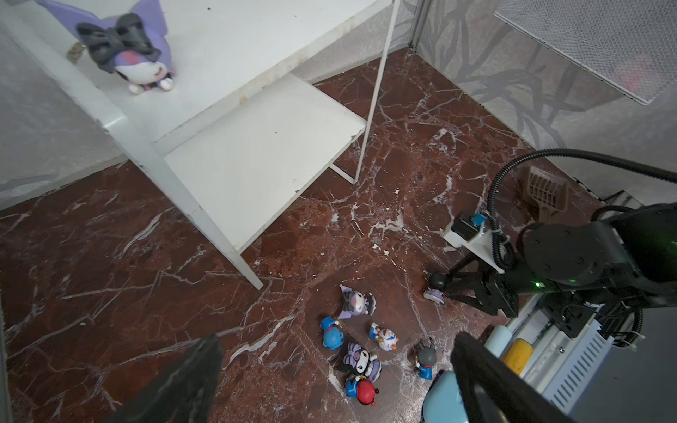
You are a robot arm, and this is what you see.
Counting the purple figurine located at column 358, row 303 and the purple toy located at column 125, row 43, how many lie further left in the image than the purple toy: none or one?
None
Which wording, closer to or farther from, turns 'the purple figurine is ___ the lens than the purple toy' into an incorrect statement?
Closer to
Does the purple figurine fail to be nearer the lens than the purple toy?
Yes
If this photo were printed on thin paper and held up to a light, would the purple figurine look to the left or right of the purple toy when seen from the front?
Right
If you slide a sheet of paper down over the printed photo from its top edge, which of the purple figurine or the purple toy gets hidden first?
The purple toy
